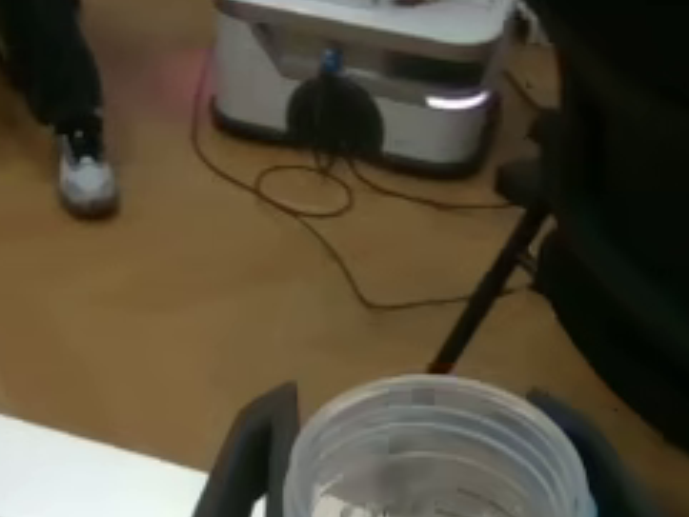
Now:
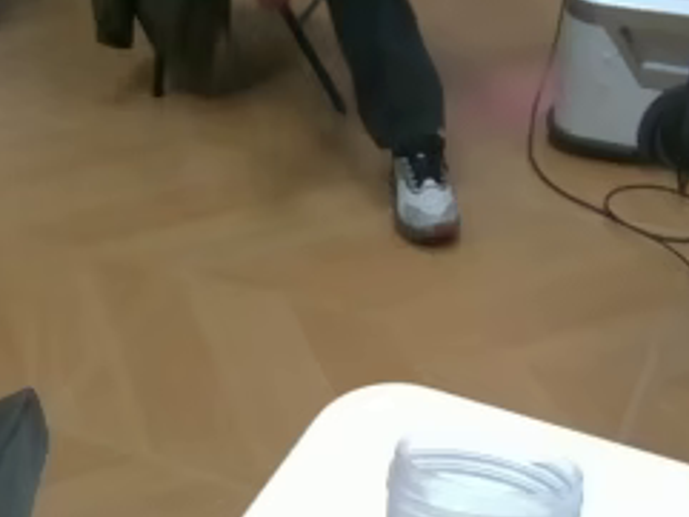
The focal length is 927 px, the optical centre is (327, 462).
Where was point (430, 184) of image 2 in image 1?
[88, 161]
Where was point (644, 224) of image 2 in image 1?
[288, 201]
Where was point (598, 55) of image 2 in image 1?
[243, 47]
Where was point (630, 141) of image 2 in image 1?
[281, 125]
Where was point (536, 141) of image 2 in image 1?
[200, 123]
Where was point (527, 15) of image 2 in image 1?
[207, 0]
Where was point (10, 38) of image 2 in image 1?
out of view
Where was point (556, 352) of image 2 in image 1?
[198, 318]
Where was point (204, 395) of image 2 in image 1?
out of view
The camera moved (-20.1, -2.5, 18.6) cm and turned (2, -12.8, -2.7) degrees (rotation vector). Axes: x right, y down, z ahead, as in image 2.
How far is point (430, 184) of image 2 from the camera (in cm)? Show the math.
In image 1: (88, 161)
Lens distortion: small
Corrected for the turn = (88, 161) rotated by (-2, 12.8, 2.7) degrees = (314, 199)
Disparity in x = 314 - 430 = -116 px
Pixels from centre = 314 - 327 = -13 px
Depth = (focal length · move right - pixels from centre · move ahead) / disparity = (927 · (-20.1) - (-13) · 18.6) / (-116) = (-18632.7 - (-241.8)) / (-116) = -18390.9 / (-116) = 158.5 cm
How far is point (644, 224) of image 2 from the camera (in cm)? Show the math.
In image 1: (288, 201)
Lens distortion: small
Corrected for the turn = (288, 201) rotated by (-2, 12.8, 2.7) degrees = (508, 235)
Disparity in x = 508 - 644 = -136 px
Pixels from centre = 508 - 327 = 181 px
Depth = (focal length · move right - pixels from centre · move ahead) / disparity = (927 · (-20.1) - 181 · 18.6) / (-136) = (-18632.7 - 3366.6) / (-136) = -21999.3 / (-136) = 161.8 cm
